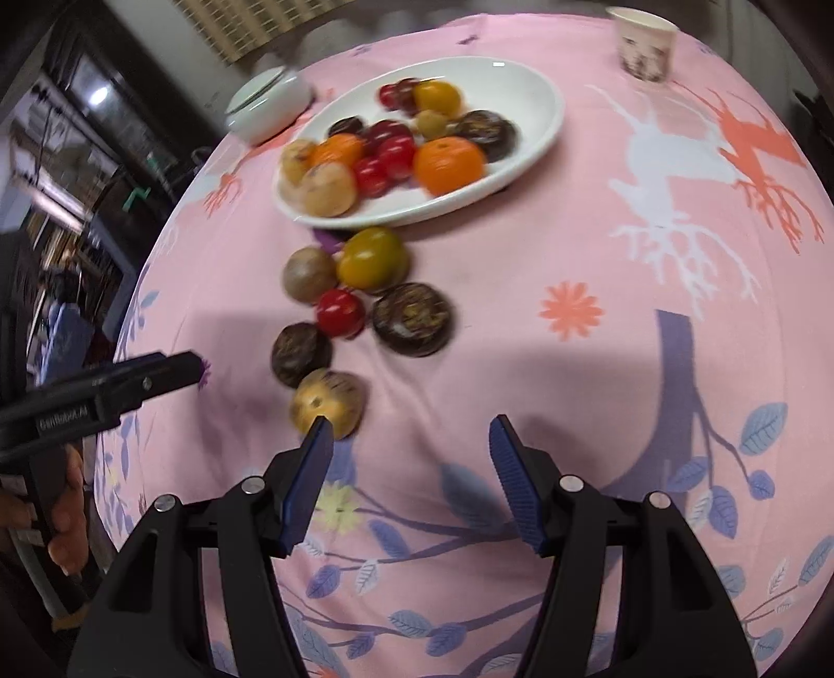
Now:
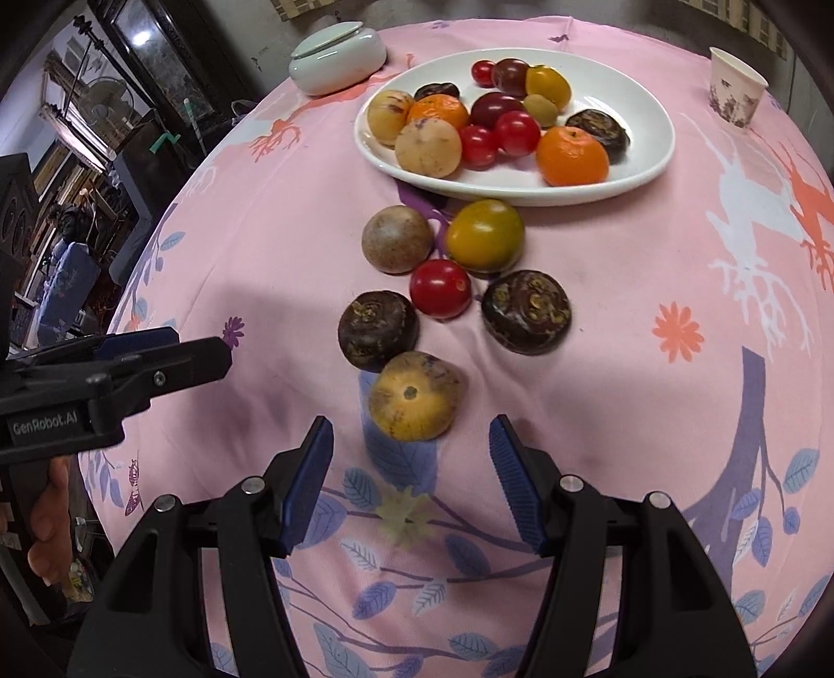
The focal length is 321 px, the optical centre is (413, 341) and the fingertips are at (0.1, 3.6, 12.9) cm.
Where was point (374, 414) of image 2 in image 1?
[294, 424]
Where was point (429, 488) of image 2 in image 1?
[350, 480]
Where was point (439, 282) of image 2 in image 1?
[334, 308]
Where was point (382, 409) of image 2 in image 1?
[296, 419]
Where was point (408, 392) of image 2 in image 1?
[315, 402]
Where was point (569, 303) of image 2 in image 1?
[450, 304]
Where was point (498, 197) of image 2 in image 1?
[380, 223]
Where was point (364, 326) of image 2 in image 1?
[285, 354]
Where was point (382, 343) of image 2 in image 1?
[298, 366]
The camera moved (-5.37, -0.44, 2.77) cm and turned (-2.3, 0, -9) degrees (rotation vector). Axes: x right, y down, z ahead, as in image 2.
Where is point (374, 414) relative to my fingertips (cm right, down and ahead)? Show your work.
Match in image 1: (294, 424)
Lens distortion: too large to triangulate
Estimated depth ≈ 13.5 cm
Right of the camera = (x - centre x) * depth / focal length = (374 - 413) * 13.5 / 321 = -1.6 cm
Down from the camera = (y - centre y) * depth / focal length = (414 - 341) * 13.5 / 321 = 3.1 cm
From the fingertips = (right, down, depth) - fingertips = (-1.6, 3.1, 13.5) - (0.1, 3.6, 12.9) = (-1.7, -0.5, 0.6) cm
Between the fingers? maybe
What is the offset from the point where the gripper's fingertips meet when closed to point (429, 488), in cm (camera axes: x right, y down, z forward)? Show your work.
Match in image 1: (350, 480)
Lens distortion: too large to triangulate
Estimated depth ≈ 14.1 cm
Right of the camera ≈ 0.8 cm
Down from the camera ≈ 7.0 cm
From the fingertips = (right, down, depth) - fingertips = (0.8, 7.0, 14.1) - (0.1, 3.6, 12.9) = (0.7, 3.4, 1.2) cm
Between the fingers? no
